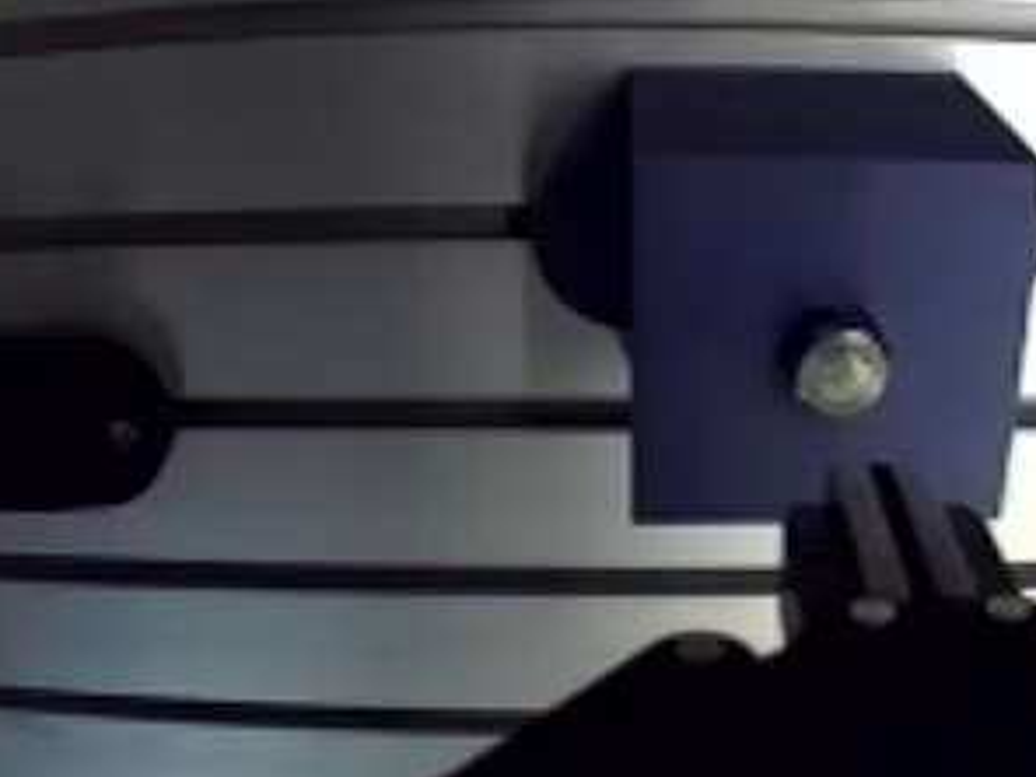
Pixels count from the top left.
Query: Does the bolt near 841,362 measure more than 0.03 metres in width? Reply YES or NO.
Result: NO
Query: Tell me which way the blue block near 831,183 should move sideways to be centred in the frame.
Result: left
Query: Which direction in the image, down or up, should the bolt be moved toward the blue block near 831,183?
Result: up
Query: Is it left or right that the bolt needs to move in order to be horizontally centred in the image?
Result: left
